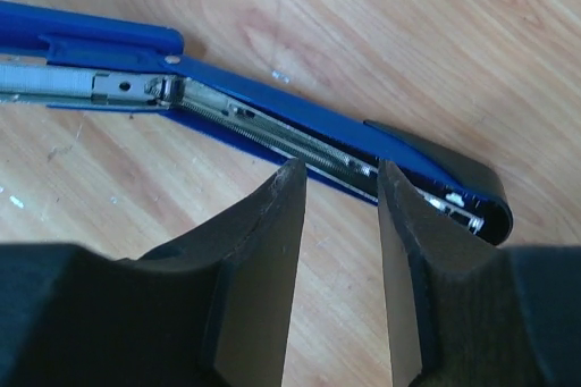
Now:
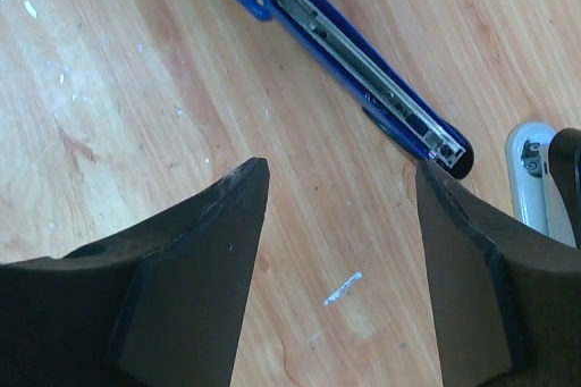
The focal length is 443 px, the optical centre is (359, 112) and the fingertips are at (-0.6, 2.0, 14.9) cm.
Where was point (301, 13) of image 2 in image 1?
[217, 99]
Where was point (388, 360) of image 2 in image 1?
out of view
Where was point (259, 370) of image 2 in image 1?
out of view
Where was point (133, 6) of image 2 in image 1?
[89, 160]
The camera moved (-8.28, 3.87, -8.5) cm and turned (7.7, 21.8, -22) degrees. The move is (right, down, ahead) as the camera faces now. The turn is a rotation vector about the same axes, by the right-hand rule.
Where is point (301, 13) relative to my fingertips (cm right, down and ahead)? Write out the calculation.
Same point in image 1: (217, 99)
Lens distortion: small
Corrected for the turn = (217, 99) rotated by (-7.7, -21.8, 22) degrees = (7, 60)
Disparity in x = 7 - 301 = -294 px
Pixels from centre = 7 - 359 = -352 px
Depth = (focal length × move right - pixels from centre × move ahead) / disparity = (443 × (-8.28) - (-352) × (-8.5)) / (-294) = (-3668.04 - 2992) / (-294) = -6660.04 / (-294) = 22.7 cm
Right of the camera = (x - centre x) × depth / focal length = (301 - 359) × 22.7 / 443 = -3.0 cm
Down from the camera = (y - centre y) × depth / focal length = (13 - 112) × 22.7 / 443 = -5.1 cm
From the fingertips = (right, down, depth) - fingertips = (-3.0, -5.1, 22.7) - (-0.6, 2.0, 14.9) = (-2.4, -7.1, 7.8) cm
Between the fingers? no
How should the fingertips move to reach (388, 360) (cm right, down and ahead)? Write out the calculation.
Same point in image 1: out of view, so can't triangulate
Depth by eye ≈ 25.5 cm
Right of the camera = (x - centre x) × depth / focal length = (388 - 359) × 25.5 / 443 = 1.7 cm
Down from the camera = (y - centre y) × depth / focal length = (360 - 112) × 25.5 / 443 = 14.3 cm
From the fingertips = (right, down, depth) - fingertips = (1.7, 14.3, 25.5) - (-0.6, 2.0, 14.9) = (2.3, 12.3, 10.6) cm
Between the fingers? no
